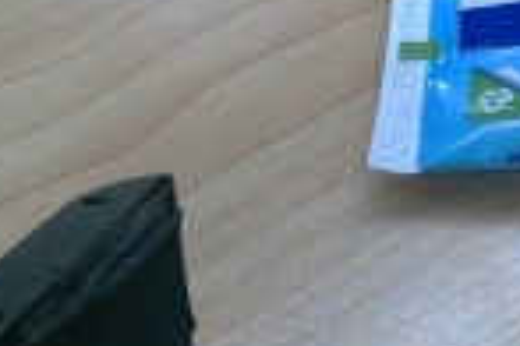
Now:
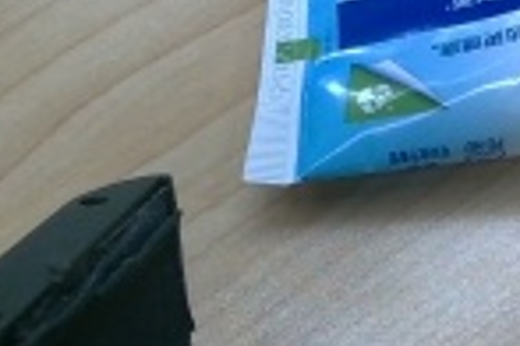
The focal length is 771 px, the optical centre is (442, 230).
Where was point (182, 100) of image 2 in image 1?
[303, 89]
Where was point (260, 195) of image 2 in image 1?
[375, 183]
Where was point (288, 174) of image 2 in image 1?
[409, 164]
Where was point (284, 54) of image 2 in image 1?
[407, 53]
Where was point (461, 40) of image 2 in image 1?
out of view
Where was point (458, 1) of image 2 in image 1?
out of view
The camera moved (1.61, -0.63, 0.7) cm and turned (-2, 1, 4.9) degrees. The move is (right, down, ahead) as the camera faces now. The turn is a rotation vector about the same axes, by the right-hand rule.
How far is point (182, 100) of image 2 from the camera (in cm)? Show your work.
Same point in image 1: (303, 89)
Lens distortion: small
Without the rotation = (303, 89) rotated by (2, -1, -4.9) degrees = (275, 74)
Shift in x = 275 - 182 = 93 px
Pixels from centre = 275 - 442 = -167 px
Depth = (focal length * move right - pixels from centre * move ahead) / shift = (771 * 1.61 - (-167) * 0.7) / 93 = (1241.31 - (-116.9)) / 93 = 1358.21 / 93 = 14.6 cm
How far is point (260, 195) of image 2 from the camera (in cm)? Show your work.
Same point in image 1: (375, 183)
Lens distortion: small
Without the rotation = (375, 183) rotated by (2, -1, -4.9) degrees = (356, 162)
Shift in x = 356 - 260 = 96 px
Pixels from centre = 356 - 442 = -86 px
Depth = (focal length * move right - pixels from centre * move ahead) / shift = (771 * 1.61 - (-86) * 0.7) / 96 = (1241.31 - (-60.2)) / 96 = 1301.51 / 96 = 13.6 cm
